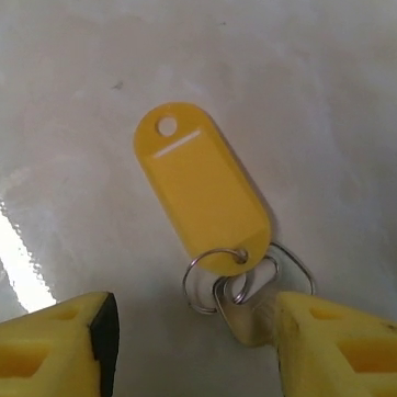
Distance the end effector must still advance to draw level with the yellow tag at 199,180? About 1.0 in along the axis.
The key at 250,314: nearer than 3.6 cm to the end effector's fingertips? Yes.
